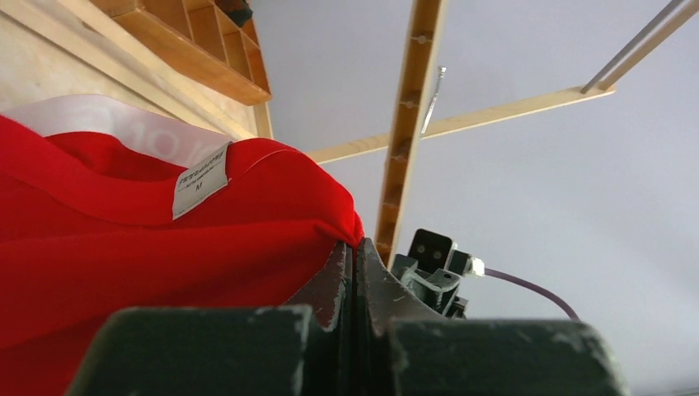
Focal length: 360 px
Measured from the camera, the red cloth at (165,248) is 14.8 cm away.
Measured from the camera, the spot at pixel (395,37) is 71.3 cm away.
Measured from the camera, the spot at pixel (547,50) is 69.9 cm away.
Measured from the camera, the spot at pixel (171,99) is 36.5 cm away.
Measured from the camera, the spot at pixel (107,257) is 14.9 cm away.
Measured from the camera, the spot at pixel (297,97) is 73.2 cm away.
